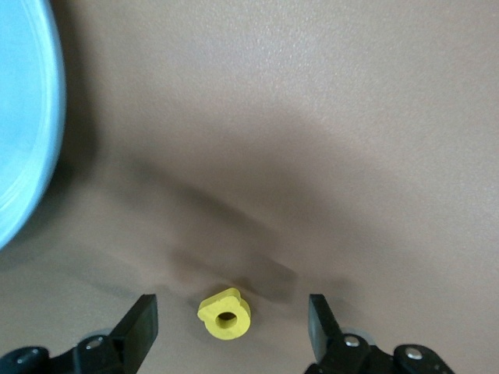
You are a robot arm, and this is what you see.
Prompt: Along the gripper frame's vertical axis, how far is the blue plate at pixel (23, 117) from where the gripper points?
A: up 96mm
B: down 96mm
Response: A

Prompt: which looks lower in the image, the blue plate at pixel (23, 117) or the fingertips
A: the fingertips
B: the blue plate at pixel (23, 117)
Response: A

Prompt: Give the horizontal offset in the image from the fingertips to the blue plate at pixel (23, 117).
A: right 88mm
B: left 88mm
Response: B

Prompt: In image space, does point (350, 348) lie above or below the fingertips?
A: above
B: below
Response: B

